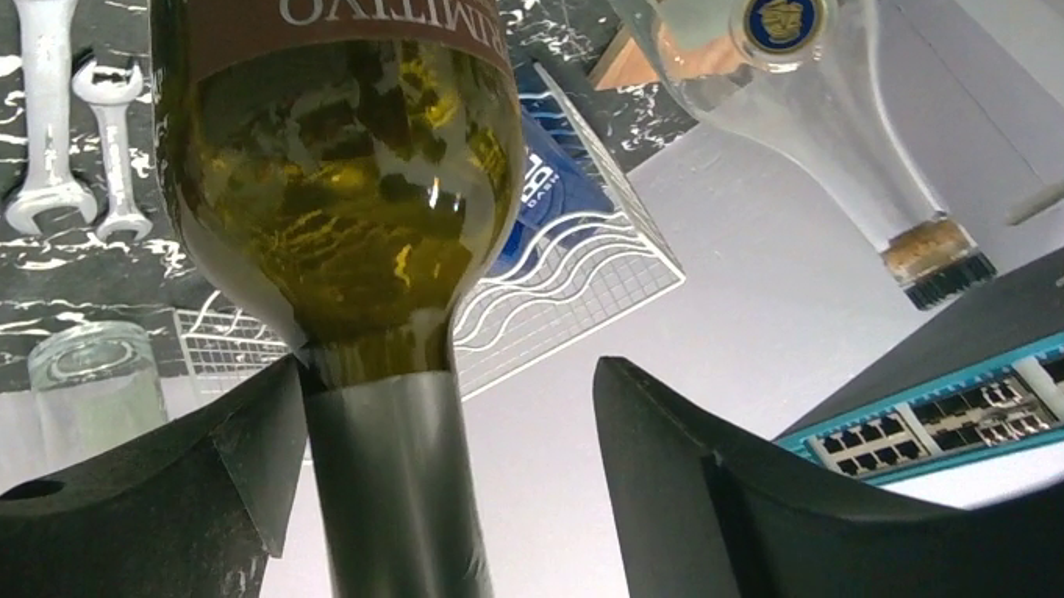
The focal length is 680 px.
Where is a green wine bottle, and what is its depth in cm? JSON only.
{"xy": [332, 161], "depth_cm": 10.2}
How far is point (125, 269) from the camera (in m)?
0.50
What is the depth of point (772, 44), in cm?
26.1
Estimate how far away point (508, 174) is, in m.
0.12
